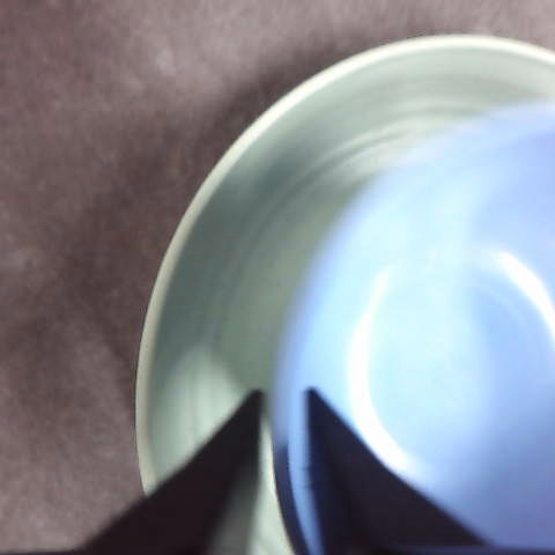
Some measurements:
Does hugging the right side of the frame give less or more clearance from the bowl @ (486, 348) than hugging the left side?
Options: less | more

less

If the hand sits mid-frame, which side of it, right or left, has less room to spare because of the bowl @ (486, 348)?
Options: left | right

right

